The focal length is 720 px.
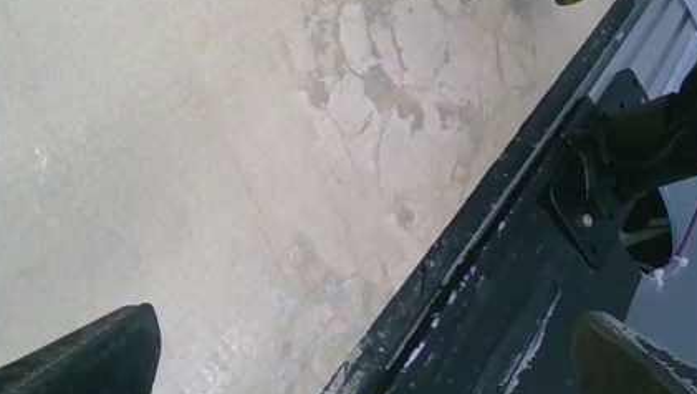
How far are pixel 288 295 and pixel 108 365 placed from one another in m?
0.208

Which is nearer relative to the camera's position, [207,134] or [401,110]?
[207,134]

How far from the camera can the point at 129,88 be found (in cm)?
30.8

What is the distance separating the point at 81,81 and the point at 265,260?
0.108m

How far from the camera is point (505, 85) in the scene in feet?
1.602

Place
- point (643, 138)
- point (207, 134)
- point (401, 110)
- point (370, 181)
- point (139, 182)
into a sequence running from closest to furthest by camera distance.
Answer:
point (139, 182), point (207, 134), point (370, 181), point (401, 110), point (643, 138)

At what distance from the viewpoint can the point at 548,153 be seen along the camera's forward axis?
0.497 metres

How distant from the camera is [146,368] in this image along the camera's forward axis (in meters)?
0.143

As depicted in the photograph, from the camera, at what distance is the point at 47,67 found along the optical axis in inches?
11.33

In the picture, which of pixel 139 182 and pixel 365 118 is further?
pixel 365 118

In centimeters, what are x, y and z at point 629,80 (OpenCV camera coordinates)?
(23.9, -9.9, 59.0)

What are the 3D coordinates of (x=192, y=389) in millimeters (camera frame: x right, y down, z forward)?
(-62, 77, 290)

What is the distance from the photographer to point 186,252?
30.4 centimetres

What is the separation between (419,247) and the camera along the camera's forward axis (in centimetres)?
39.3

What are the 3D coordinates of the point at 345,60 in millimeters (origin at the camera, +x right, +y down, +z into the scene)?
(-1, -75, 394)

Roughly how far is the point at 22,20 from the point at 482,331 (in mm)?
275

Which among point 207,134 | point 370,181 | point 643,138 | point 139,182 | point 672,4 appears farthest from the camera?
point 672,4

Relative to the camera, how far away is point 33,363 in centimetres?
11.0

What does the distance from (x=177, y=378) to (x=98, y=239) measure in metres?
0.063

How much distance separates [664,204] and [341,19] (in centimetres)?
32.0

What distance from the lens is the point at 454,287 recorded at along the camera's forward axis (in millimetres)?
401

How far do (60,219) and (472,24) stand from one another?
30.9 centimetres
